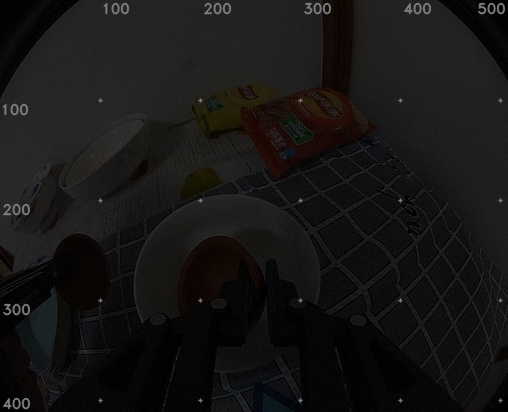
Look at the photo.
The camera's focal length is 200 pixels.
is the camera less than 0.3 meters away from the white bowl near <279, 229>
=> yes
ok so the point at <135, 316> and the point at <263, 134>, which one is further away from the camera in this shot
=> The point at <263, 134> is farther.
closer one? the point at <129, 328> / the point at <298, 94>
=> The point at <129, 328>, I think.
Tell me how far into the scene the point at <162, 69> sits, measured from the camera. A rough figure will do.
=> It's about 0.27 meters away.
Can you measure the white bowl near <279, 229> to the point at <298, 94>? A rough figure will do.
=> About 0.22 meters.
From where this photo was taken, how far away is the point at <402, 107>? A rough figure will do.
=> Roughly 0.28 meters.
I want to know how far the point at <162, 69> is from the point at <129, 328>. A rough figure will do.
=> It's about 0.42 meters.
